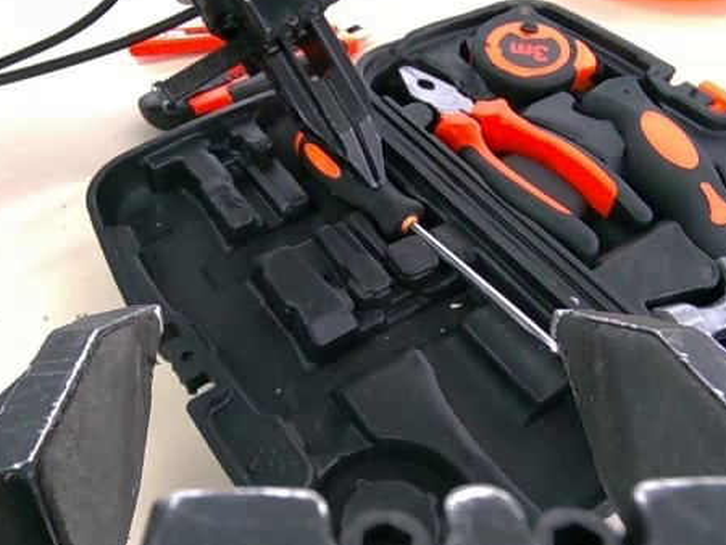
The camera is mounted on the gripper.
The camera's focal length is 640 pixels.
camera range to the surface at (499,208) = 0.277 meters
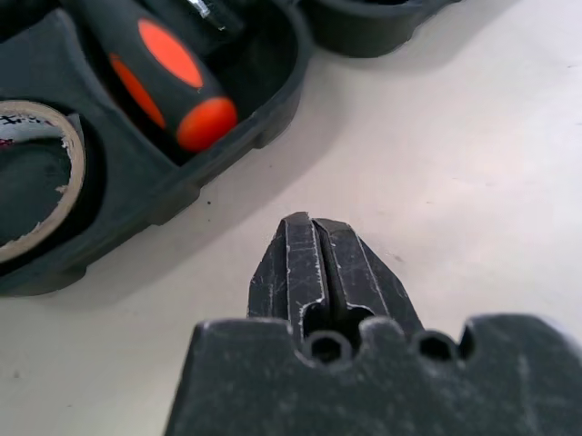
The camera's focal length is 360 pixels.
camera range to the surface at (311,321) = 0.063 meters
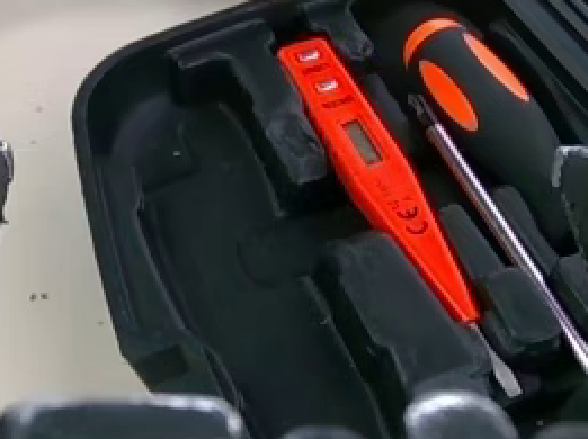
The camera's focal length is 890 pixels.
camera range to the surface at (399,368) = 0.207 meters
